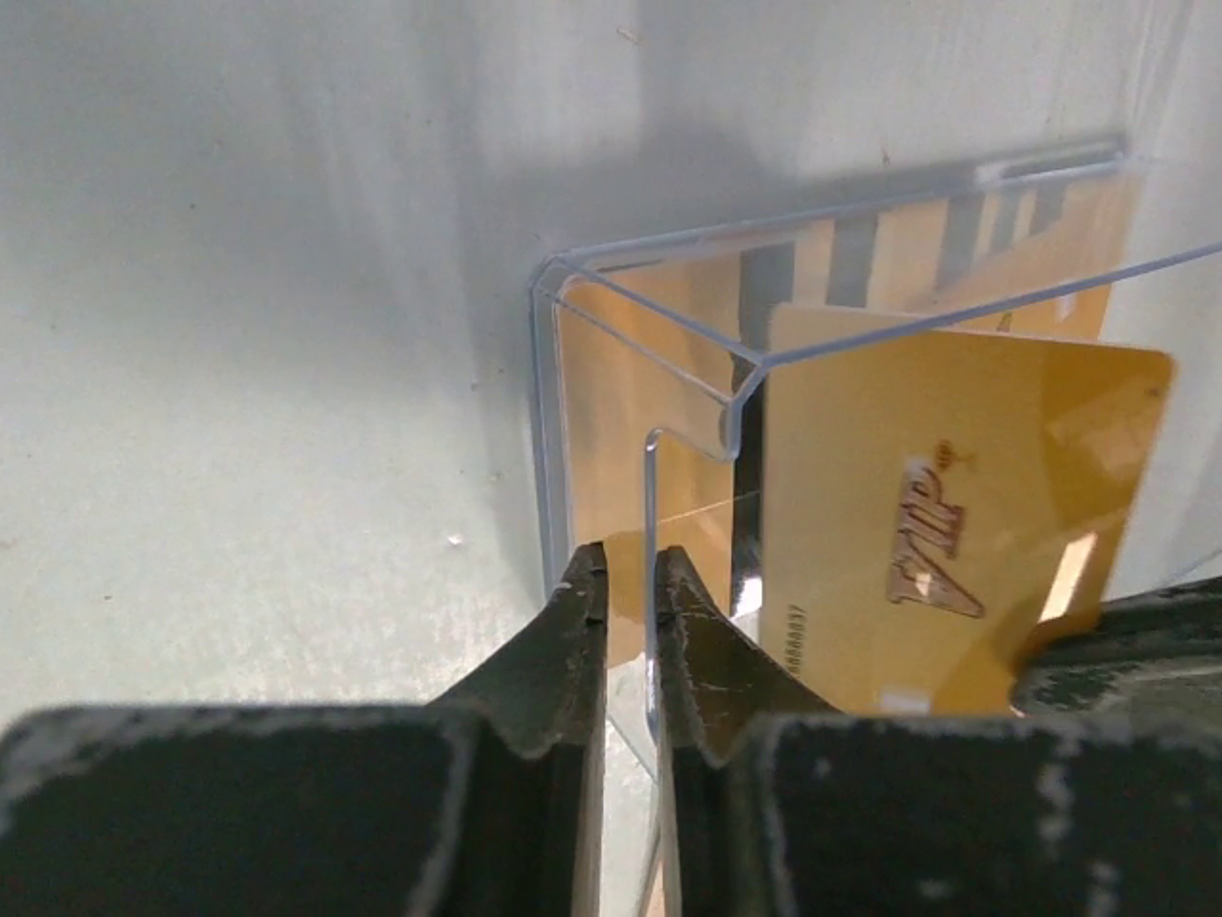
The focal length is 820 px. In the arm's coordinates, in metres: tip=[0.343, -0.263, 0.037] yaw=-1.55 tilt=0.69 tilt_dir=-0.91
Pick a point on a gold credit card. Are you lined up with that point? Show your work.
Gold credit card: at (957, 440)
Spot straight below the gripper: (567, 503)
Error right in the picture ~ 0.036 m
Error up in the picture ~ 0.029 m
Picture right, in the arm's axes = (cos(yaw), sin(yaw)) = (cos(-1.55), sin(-1.55)) = (0.021, -1.000)
Picture up, in the arm's axes = (-sin(yaw), cos(yaw)) = (1.000, 0.021)
Move = error right * picture right + error up * picture up = 0.036 * (0.021, -1.000) + 0.029 * (1.000, 0.021) = (0.030, -0.035) m
Goal = tip + move = (0.343, -0.263) + (0.030, -0.035) = (0.373, -0.298) m
Distance to move = sqrt(0.030**2 + (-0.035)**2) = 0.046 m
Lined up (within 0.02 m)? 0.046 >= 0.02, so no
